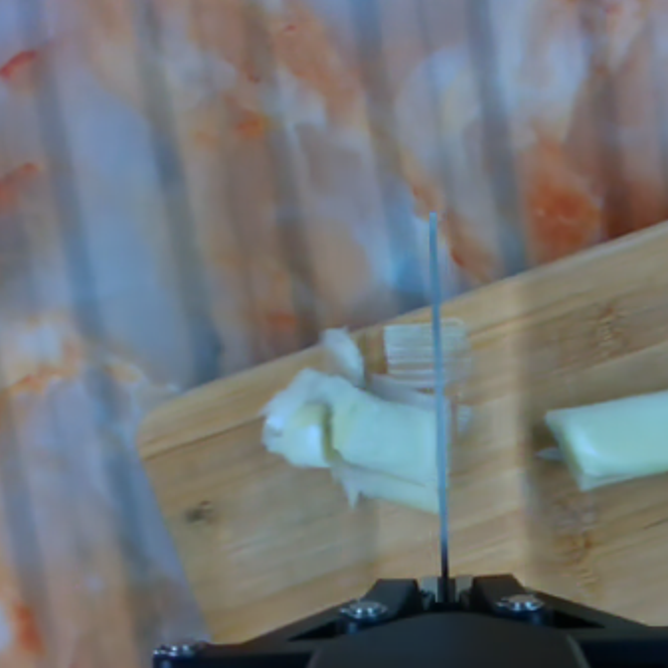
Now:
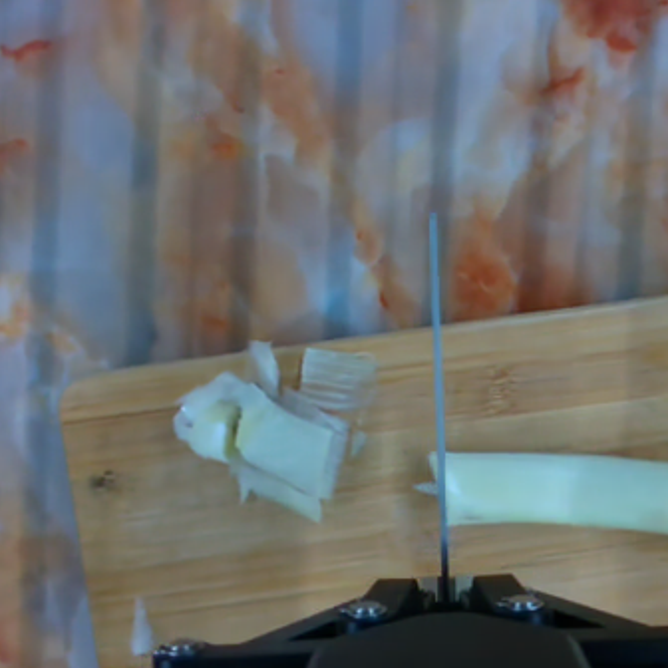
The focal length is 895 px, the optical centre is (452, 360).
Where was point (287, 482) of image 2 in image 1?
[396, 476]
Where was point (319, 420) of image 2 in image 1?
[416, 402]
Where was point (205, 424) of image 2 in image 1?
[296, 430]
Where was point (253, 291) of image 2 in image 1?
[313, 276]
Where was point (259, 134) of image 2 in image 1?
[282, 102]
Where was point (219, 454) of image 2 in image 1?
[318, 460]
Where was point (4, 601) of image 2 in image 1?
[121, 659]
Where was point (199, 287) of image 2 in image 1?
[255, 284]
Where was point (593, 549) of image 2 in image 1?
out of view
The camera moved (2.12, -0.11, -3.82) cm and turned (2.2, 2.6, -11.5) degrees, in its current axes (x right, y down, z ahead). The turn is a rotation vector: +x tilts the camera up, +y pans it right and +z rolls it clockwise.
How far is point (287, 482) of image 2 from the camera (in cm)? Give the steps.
Match in image 1: (396, 476)
Lens distortion: small
With the camera's turn undone = (396, 476) rotated by (-2.2, -2.6, 11.5) degrees = (329, 494)
Shift in x = 329 - 287 = 42 px
Pixels from centre = 329 - 452 = -123 px
Depth = (focal length * move right - pixels from centre * move ahead) / shift = (895 * 2.12 - (-123) * (-3.82)) / 42 = (1897.4 - 469.86) / 42 = 1427.54 / 42 = 34.0 cm
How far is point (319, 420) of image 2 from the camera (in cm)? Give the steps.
Match in image 1: (416, 402)
Lens distortion: small
With the camera's turn undone = (416, 402) rotated by (-2.2, -2.6, 11.5) degrees = (364, 424)
Shift in x = 364 - 319 = 45 px
Pixels from centre = 364 - 452 = -88 px
Depth = (focal length * move right - pixels from centre * move ahead) / shift = (895 * 2.12 - (-88) * (-3.82)) / 45 = (1897.4 - 336.16) / 45 = 1561.24 / 45 = 34.7 cm
